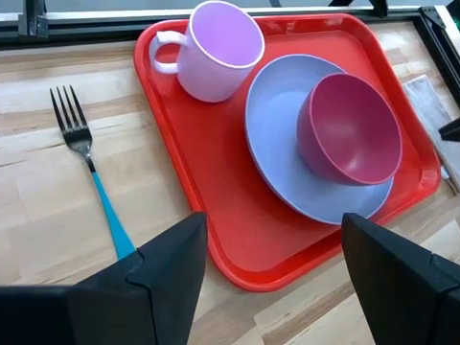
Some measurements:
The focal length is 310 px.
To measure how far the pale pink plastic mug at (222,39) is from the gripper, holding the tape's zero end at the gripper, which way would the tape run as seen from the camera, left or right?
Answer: Left.
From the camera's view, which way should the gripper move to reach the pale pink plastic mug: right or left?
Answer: Left.
